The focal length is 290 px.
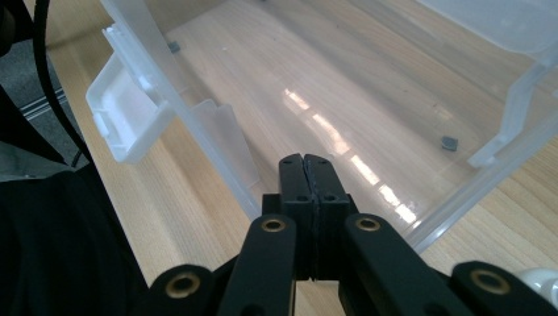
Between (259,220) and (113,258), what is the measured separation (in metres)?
0.233

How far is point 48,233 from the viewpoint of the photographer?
229 mm

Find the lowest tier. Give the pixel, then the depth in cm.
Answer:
(421,228), 19.1 cm

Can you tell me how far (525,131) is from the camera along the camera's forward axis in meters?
0.215

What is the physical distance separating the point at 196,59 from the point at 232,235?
18.4cm

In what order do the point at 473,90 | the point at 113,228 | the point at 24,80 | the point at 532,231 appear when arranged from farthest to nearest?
1. the point at 24,80
2. the point at 113,228
3. the point at 473,90
4. the point at 532,231

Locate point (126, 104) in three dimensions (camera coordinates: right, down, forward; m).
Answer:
(-0.095, -0.033, 0.179)

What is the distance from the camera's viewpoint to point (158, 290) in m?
0.053

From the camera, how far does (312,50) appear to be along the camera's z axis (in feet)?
0.913

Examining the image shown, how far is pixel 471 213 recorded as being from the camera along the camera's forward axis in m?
0.193

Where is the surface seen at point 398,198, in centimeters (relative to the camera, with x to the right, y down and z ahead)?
(8.5, 2.8, 20.2)

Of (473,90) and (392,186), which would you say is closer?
(392,186)

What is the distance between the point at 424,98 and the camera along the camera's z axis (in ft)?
0.785

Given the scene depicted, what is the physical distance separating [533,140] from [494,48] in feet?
0.328

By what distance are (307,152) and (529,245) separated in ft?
0.512

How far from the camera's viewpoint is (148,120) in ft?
0.513

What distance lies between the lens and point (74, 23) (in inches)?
13.63
